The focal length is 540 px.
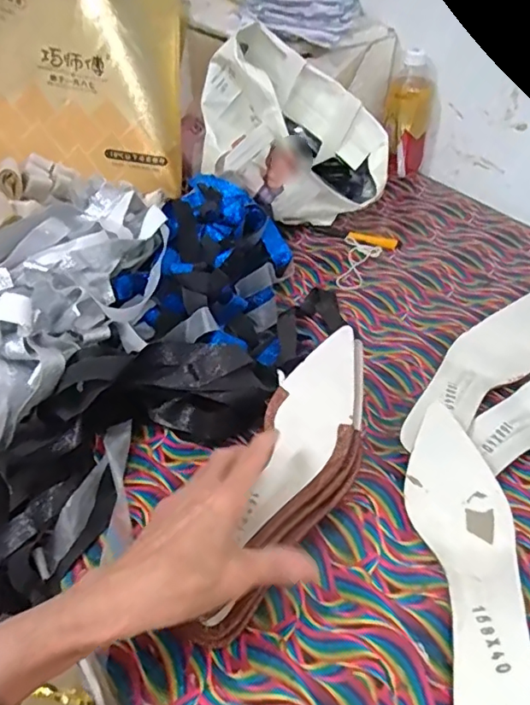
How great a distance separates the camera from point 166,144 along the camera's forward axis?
816mm

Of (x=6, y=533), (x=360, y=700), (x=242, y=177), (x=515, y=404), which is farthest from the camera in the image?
(x=242, y=177)

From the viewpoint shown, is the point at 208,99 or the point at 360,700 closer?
the point at 360,700

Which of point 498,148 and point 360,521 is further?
point 498,148

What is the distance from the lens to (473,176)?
0.878 m

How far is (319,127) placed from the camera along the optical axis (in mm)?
764

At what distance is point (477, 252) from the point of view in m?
0.765

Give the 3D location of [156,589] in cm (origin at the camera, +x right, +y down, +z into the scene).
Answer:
(-6.1, 13.3, 30.6)

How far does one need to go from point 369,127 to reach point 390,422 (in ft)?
1.397

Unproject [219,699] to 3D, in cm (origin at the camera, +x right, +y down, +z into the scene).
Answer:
(-3.0, 22.7, 35.6)

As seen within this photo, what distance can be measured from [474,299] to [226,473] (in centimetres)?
44.8

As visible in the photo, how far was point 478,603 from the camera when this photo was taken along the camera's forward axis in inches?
15.31

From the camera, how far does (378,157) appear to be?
724mm

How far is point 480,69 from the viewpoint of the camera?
2.642ft

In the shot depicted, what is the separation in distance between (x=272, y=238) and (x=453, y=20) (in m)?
0.444

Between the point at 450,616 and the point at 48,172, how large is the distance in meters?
0.616

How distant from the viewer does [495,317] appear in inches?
23.76

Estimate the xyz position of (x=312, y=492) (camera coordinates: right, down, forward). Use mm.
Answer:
(37, 110, 428)

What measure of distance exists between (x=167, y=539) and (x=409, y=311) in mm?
436

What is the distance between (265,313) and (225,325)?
2.21 inches

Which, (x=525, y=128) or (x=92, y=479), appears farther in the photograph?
(x=525, y=128)

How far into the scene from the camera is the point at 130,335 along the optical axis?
0.533 m

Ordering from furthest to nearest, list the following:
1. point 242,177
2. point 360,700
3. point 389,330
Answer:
point 242,177 → point 389,330 → point 360,700
